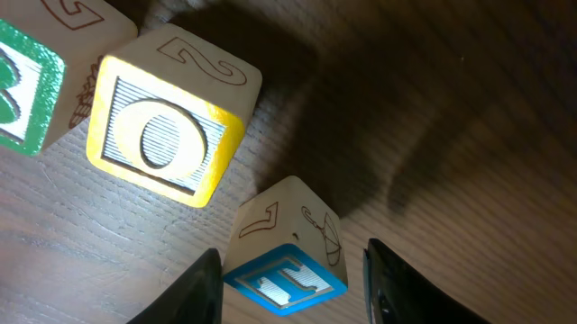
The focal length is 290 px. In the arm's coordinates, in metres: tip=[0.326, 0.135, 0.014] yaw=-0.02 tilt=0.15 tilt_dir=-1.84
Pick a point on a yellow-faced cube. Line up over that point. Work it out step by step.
Yellow-faced cube: pixel (175, 97)
Going straight down, the gripper lands at: (285, 268)
Offset right in the picture ≈ -0.021 m
Offset up in the picture ≈ 0.060 m
Picture right, in the arm's axes = (cos(yaw), sin(yaw)) = (cos(-0.02), sin(-0.02)) = (1.000, -0.020)
Picture up, in the arm's axes = (-sin(yaw), cos(yaw)) = (0.020, 1.000)
Move = offset right * picture right + offset up * picture up = -0.021 * (1.000, -0.020) + 0.060 * (0.020, 1.000) = (-0.020, 0.060) m
Goal = tip + move = (0.326, 0.135) + (-0.020, 0.060) = (0.306, 0.195) m
Length of the move = sqrt((-0.020)^2 + 0.060^2) = 0.063 m
Lined up before the move (within 0.02 m)? 0.063 >= 0.02, so no
